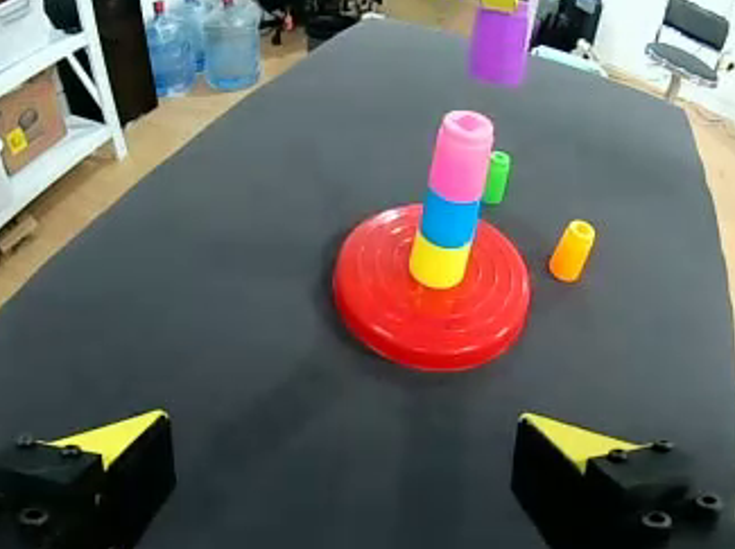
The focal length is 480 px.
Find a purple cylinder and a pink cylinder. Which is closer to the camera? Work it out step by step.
Purple cylinder: at (503, 32), depth ≈ 24.8 cm
Pink cylinder: at (467, 134), depth ≈ 29.5 cm
Compare the depths: 24.8 < 29.5
Answer: purple cylinder
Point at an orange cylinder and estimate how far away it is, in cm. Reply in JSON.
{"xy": [573, 249], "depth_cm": 40.6}
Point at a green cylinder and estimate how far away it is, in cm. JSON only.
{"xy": [503, 170], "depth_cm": 47.6}
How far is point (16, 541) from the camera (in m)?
0.05
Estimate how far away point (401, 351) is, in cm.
35.6
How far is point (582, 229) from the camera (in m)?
0.41
